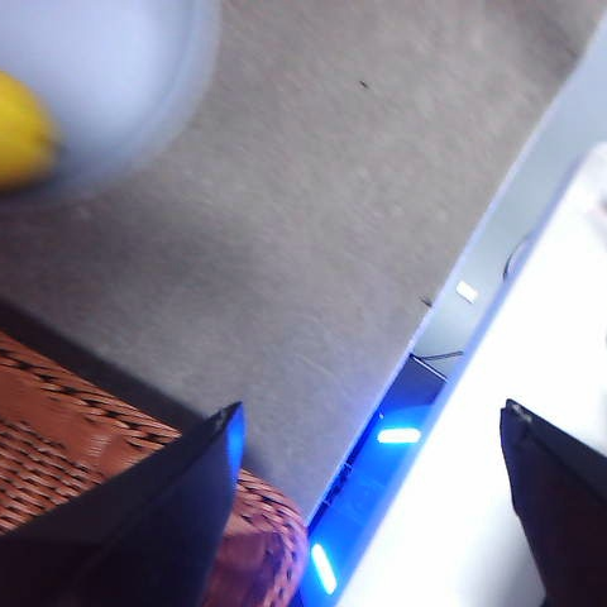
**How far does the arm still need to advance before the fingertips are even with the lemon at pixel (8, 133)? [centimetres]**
17.7

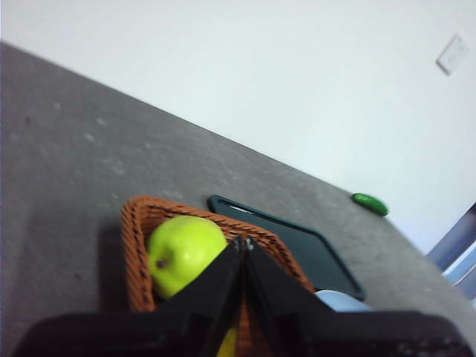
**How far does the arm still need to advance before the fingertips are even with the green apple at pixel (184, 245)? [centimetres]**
11.2

